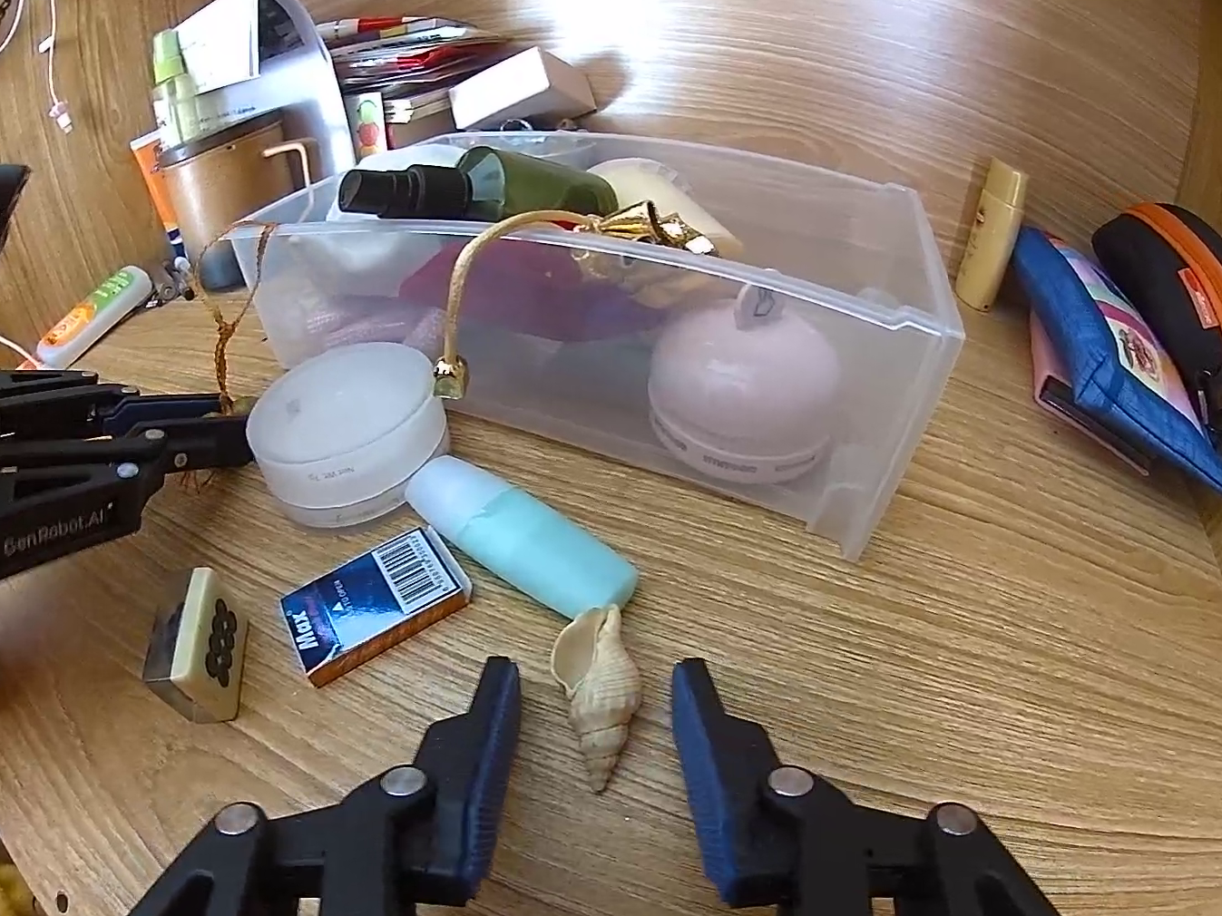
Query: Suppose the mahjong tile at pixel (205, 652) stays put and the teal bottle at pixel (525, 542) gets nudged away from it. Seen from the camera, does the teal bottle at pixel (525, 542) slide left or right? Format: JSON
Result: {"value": "right"}
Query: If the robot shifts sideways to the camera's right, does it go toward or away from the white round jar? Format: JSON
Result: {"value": "away from"}
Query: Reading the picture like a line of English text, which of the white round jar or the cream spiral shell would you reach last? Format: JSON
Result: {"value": "the cream spiral shell"}
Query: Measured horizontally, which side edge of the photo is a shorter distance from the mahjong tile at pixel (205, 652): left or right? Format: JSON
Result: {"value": "left"}
